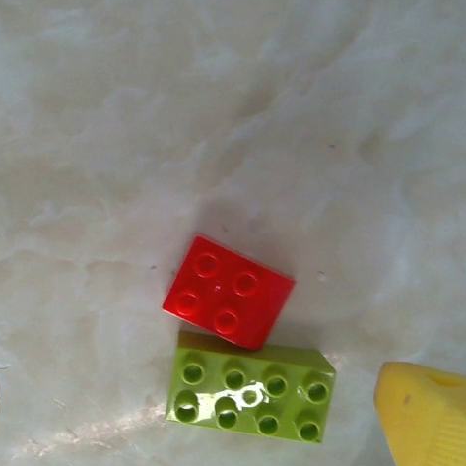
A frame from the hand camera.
- What's the actual width across the small red brick at (229, 291)? (in meters)
- 0.031 m
- How far is the lime green brick at (251, 389) from me, looking through this camera? (in meters)
- 0.150 m
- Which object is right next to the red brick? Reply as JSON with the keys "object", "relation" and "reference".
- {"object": "lime green brick", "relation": "next to", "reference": "red brick"}
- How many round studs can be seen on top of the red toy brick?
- Four studs
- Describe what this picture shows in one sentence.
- A red toy brick and a longer lime green toy brick sit close together on a pale, marbled surface, with part of a yellow object at the lower right edge.
- The small red brick at (229, 291) is how far from the camera? (in meters)
- 0.146 m
